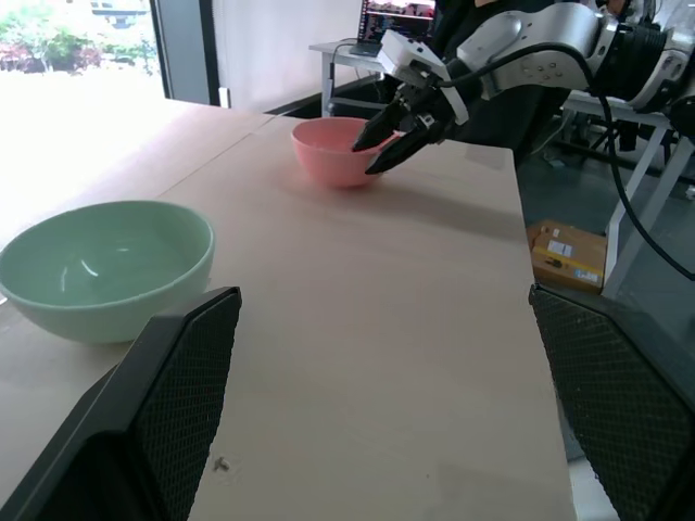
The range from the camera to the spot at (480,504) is 20.7 centimetres.
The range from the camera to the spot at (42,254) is 29.8 centimetres.
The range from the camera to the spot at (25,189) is 44.5 centimetres.
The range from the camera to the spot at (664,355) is 6.4 centimetres.
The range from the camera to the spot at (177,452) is 6.8 centimetres.
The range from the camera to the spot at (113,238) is 33.4 centimetres.
